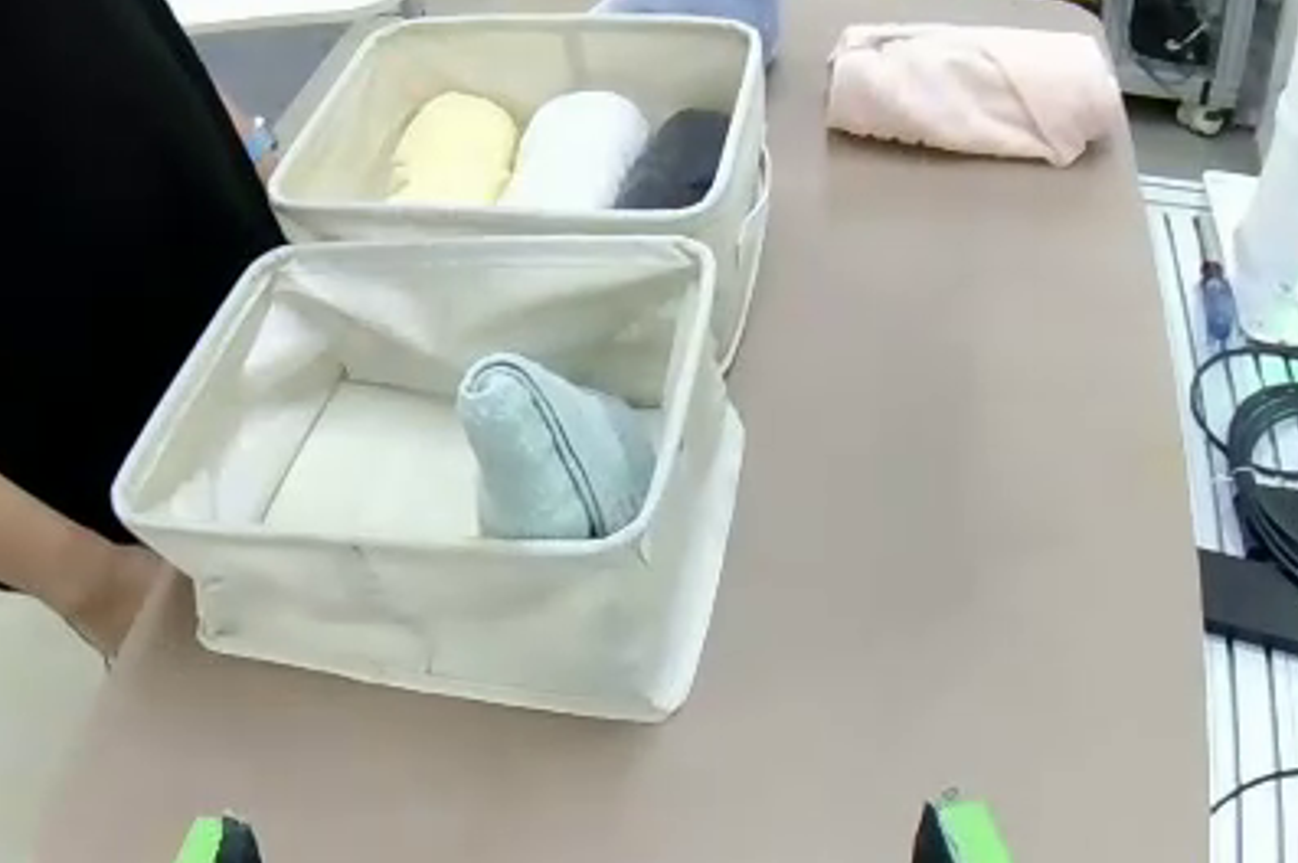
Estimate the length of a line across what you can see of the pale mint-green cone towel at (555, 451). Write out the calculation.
True span ≈ 7.4 cm
Endpoints: (555, 374), (555, 541)
Span in pixels = 541 - 374 = 167 px
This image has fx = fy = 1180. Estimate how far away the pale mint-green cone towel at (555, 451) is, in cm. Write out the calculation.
Depth = focal length · true span / span in pixels = 1180 · 7.4 / 167 = 52.3 cm
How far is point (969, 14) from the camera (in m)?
0.976
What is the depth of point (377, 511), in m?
0.691
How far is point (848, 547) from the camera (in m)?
0.635
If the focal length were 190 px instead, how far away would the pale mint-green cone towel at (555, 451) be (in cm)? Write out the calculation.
Depth = focal length · true span / span in pixels = 190 · 7.4 / 167 = 8.4 cm
